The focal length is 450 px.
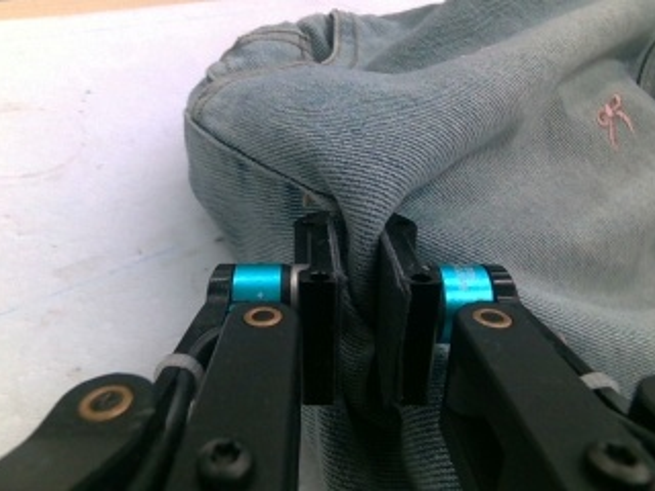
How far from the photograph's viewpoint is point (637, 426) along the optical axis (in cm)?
5.7

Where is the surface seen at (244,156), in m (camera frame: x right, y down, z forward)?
(-0.023, -0.025, 0.123)

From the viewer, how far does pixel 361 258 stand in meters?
0.099

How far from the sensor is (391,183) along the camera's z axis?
10.0cm

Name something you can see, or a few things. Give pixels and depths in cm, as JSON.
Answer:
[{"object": "denim", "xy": [492, 131], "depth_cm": 12.4}, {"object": "small pink bow", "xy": [610, 119], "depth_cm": 17.3}]

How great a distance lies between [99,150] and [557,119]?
18.5cm

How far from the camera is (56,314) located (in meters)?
0.138

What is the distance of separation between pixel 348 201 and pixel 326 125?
19 millimetres

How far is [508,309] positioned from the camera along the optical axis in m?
0.079

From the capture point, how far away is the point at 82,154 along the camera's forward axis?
188 millimetres

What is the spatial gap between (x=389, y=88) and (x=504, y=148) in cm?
4.6

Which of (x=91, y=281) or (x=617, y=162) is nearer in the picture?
(x=91, y=281)

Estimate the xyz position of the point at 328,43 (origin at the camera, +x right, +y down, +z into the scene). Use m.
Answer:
(0.000, -0.089, 0.196)

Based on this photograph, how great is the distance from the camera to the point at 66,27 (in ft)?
0.849

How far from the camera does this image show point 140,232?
16.6cm

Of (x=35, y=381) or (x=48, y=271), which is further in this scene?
(x=48, y=271)

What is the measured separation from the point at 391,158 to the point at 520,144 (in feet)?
0.217

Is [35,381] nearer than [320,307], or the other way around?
[320,307]
